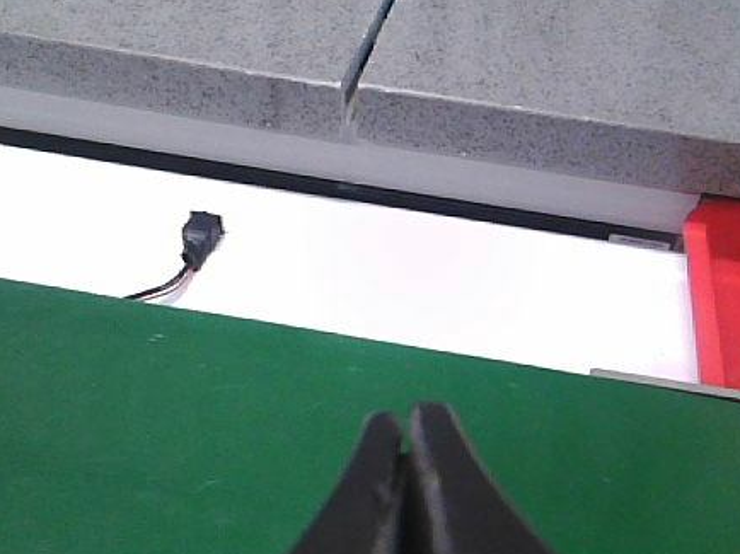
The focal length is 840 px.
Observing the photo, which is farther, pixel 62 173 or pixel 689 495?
pixel 62 173

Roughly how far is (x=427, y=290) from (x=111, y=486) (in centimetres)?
23.1

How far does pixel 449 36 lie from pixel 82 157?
0.866ft

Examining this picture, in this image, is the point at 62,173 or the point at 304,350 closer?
the point at 304,350

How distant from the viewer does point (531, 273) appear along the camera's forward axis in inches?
20.35

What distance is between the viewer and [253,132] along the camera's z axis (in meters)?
0.54

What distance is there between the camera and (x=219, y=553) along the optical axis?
0.31 m

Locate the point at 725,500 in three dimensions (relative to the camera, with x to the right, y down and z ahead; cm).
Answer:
(14.0, 8.8, 33.2)

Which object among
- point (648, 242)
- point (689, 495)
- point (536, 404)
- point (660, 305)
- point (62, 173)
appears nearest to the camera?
point (689, 495)

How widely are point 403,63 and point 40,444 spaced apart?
0.970 feet

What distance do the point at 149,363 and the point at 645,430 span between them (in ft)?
0.70

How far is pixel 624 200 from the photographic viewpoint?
20.45 inches

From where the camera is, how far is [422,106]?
1.600 ft

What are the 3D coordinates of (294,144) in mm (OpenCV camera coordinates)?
(-49, -86, 543)

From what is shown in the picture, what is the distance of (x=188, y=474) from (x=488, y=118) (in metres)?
0.27

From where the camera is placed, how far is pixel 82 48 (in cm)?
51.0

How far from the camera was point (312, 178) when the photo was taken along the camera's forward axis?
1.857 feet

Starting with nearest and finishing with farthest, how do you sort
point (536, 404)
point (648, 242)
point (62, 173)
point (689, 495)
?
point (689, 495) < point (536, 404) < point (648, 242) < point (62, 173)

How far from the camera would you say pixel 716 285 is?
51.0 centimetres

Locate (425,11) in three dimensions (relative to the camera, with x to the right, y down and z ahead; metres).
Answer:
(0.037, -0.177, 0.554)

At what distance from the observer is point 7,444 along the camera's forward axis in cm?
34.1

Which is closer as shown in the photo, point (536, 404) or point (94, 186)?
point (536, 404)

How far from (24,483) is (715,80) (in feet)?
1.42
